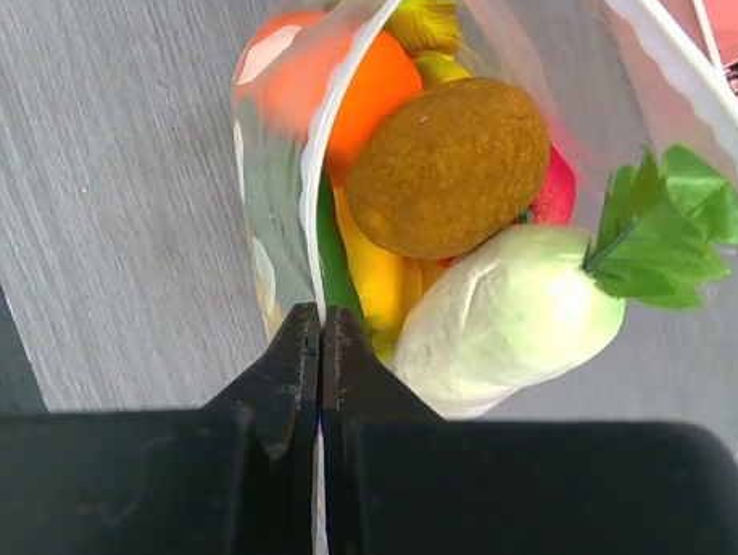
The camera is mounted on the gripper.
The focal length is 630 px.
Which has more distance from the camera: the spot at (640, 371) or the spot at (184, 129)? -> The spot at (640, 371)
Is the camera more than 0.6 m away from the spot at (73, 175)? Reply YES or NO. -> NO
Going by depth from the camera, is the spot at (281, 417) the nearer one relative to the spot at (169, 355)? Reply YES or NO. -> YES
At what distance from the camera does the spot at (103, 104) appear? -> Approx. 0.330 m
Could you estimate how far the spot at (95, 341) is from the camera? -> Approx. 0.353 m
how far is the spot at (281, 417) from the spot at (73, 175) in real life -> Approx. 0.303 m
